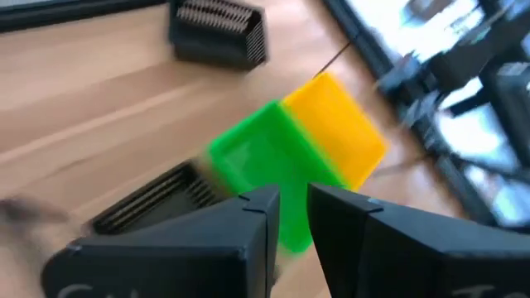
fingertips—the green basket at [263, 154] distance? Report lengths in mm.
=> The green basket at [263, 154] is 307 mm away.
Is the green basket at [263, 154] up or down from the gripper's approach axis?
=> For pointing at the green basket at [263, 154], the required vertical shift in the gripper's frame is down.
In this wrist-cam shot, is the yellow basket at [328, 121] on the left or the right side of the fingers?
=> Should be right.
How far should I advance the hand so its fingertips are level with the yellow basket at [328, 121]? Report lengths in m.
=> I'd say 0.361 m.
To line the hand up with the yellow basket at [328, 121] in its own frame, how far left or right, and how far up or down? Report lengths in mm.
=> The gripper should go 95 mm to the right and 55 mm down.
